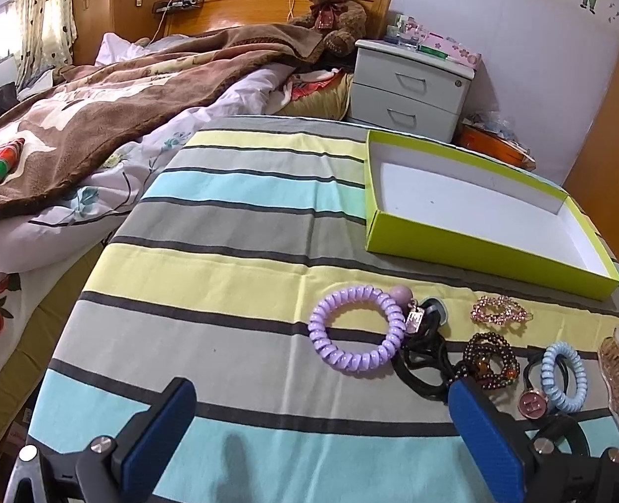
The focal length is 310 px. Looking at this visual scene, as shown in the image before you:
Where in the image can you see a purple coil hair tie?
(354, 326)

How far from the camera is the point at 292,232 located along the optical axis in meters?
0.218

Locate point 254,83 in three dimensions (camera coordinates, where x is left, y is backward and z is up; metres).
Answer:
(0.135, -0.655, 0.414)

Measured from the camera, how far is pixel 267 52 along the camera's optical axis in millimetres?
761

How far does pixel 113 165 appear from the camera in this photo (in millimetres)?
396

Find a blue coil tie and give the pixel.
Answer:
[565,376]

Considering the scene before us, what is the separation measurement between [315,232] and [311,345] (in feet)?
0.296

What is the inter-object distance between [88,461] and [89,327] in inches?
4.89

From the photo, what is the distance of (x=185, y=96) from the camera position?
0.645 metres

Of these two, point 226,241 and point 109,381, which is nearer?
point 109,381

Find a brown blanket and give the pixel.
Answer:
[77,119]

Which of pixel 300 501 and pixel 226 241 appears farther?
pixel 226 241

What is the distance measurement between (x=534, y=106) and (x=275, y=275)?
4.907ft

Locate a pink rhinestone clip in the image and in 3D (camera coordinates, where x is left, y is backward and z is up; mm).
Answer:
(498, 308), at (-135, -185, -37)

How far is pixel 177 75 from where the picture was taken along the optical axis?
31.67 inches

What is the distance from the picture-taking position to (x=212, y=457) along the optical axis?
0.109 m

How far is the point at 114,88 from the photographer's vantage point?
32.65 inches

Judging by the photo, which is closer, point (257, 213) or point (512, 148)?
point (257, 213)

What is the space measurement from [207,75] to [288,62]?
0.258m

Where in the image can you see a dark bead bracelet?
(489, 362)

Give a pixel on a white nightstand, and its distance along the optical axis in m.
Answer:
(409, 84), 0.876 m

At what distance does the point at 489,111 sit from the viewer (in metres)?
1.118

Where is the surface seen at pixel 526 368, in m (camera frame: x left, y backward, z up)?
(-0.140, -0.149, -0.070)
